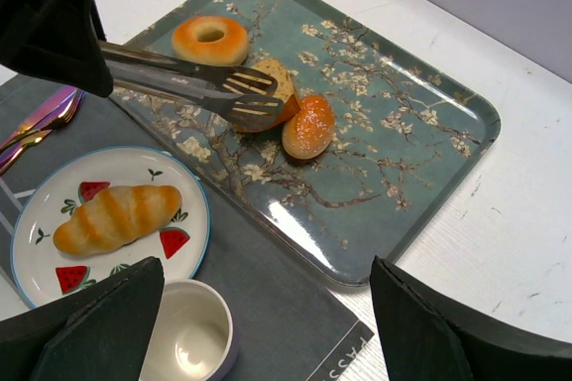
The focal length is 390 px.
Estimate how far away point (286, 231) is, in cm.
42.0
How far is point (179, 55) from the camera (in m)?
0.492
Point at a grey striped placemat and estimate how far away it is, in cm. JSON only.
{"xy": [300, 337], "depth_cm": 37.1}
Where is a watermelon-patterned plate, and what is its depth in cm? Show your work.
Pixel: (48, 275)
Edge pixels: (13, 238), (206, 202)
Span in the image = sqrt((206 - 13)**2 + (238 - 202)**2) = 196 px
Real span ~ 20.5 cm
Depth = focal length * real span / span in the image = 390 * 20.5 / 196 = 40.8 cm
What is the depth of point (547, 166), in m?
0.459
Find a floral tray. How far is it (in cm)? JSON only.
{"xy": [413, 129], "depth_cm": 47.5}
